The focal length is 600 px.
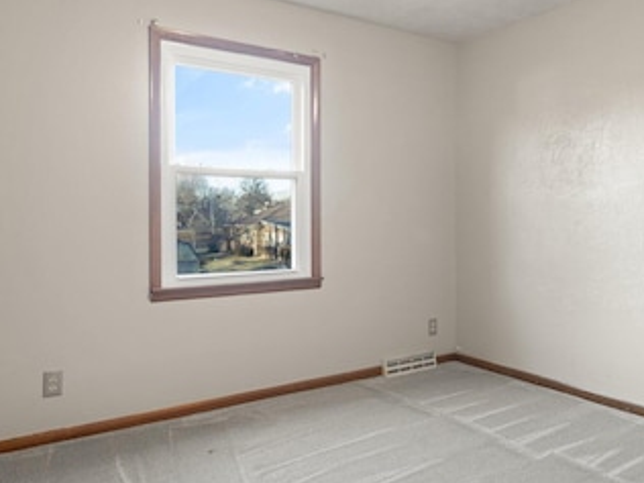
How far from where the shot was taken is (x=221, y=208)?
3.68 m

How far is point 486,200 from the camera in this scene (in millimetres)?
4197

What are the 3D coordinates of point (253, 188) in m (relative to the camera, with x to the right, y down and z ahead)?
(-0.39, -0.33, 3.76)

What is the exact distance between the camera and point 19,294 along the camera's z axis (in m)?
3.09

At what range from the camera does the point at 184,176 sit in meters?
3.55

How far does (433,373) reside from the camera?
4.15 meters

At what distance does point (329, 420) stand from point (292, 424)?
196 millimetres

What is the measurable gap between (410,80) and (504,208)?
1142 mm

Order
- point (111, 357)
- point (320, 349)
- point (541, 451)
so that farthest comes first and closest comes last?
point (320, 349) > point (111, 357) > point (541, 451)

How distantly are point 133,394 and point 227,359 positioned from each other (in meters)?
0.52

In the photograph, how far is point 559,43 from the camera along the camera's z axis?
3575 mm

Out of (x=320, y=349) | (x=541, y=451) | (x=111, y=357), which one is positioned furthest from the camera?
(x=320, y=349)

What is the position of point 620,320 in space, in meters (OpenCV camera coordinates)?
(1.74, 0.46, 3.26)

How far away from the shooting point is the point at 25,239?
310cm

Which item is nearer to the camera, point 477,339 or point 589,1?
point 589,1

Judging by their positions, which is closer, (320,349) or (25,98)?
(25,98)

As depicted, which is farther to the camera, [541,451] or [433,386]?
[433,386]

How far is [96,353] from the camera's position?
10.7 feet

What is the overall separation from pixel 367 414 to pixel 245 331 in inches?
34.8

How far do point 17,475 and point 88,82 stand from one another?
185 centimetres

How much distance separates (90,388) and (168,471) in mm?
758

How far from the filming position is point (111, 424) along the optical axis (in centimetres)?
327

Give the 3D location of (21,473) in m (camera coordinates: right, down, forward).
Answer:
(-1.25, 0.98, 2.79)
